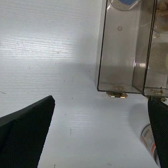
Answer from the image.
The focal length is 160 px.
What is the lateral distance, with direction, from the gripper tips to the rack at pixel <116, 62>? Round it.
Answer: Right by 1 in
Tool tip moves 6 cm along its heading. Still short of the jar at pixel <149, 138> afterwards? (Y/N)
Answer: N
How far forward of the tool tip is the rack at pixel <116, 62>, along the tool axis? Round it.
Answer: 6 in
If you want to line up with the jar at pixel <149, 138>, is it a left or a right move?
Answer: Right
